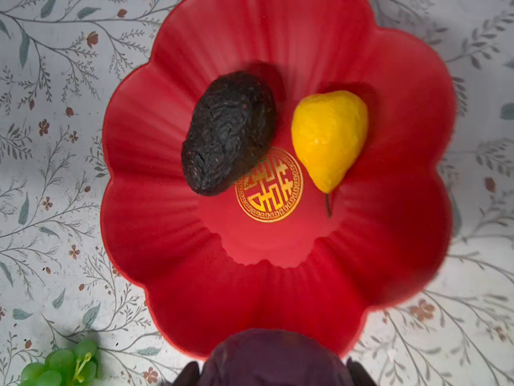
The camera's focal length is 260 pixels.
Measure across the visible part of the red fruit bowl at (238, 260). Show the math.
Actual size ~ 23.1 cm
Edge pixels: (110, 178), (440, 178)
Apparent size = 440 - 110 = 330 px
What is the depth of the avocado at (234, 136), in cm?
18.4
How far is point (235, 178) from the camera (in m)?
0.202
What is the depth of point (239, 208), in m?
0.230
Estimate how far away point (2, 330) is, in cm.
30.6
